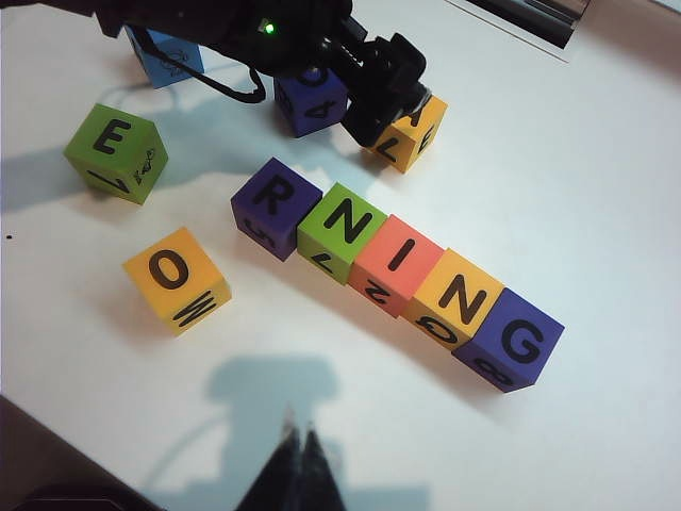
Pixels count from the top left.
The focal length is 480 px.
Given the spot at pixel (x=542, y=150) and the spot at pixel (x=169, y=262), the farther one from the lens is the spot at pixel (x=542, y=150).
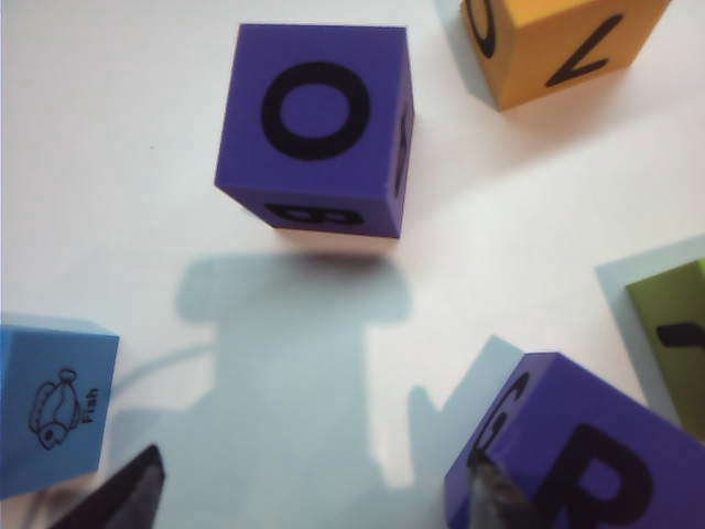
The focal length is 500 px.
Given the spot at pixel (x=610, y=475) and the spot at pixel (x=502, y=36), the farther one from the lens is the spot at pixel (x=502, y=36).
